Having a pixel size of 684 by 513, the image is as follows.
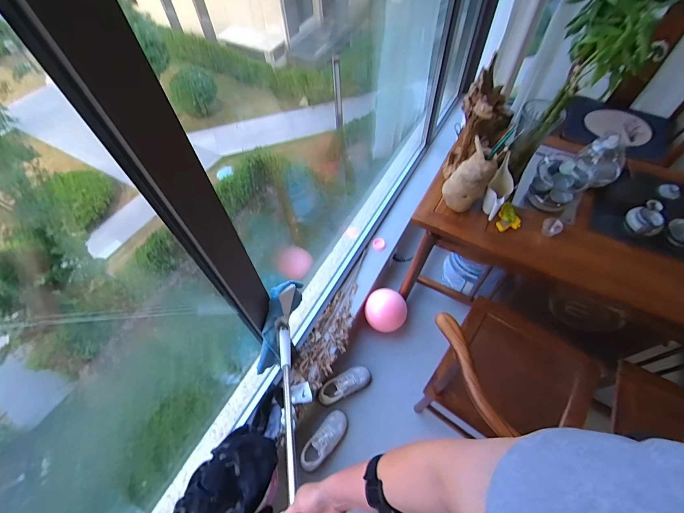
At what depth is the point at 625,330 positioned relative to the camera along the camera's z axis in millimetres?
1168

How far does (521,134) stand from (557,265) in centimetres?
42.2

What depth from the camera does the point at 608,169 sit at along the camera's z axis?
1044 millimetres

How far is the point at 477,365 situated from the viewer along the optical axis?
48.93 inches

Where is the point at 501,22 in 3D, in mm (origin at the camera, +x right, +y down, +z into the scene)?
(625, -913, 1272)

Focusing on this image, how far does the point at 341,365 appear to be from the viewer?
1378mm

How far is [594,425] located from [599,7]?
1.43 metres

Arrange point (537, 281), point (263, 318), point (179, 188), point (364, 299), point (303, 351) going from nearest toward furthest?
point (179, 188) → point (263, 318) → point (537, 281) → point (303, 351) → point (364, 299)

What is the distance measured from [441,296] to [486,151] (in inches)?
31.30

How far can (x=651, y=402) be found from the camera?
1077 millimetres

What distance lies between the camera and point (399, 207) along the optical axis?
72.02 inches

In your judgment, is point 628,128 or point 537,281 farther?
point 628,128

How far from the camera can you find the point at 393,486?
1.506 ft

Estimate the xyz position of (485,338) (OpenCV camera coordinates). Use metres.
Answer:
(0.524, 0.298, 1.184)

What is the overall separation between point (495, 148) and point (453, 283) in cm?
79.1

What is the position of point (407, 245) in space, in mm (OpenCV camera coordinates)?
(328, -55, 1616)

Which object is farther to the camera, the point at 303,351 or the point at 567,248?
the point at 303,351

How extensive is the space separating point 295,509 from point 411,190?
63.53 inches

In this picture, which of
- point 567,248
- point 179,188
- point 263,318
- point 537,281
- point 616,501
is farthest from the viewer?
point 537,281

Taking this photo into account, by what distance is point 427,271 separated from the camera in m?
1.71

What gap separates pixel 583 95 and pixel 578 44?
3.418 feet

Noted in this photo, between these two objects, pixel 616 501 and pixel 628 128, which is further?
pixel 628 128

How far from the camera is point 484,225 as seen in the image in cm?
103.0
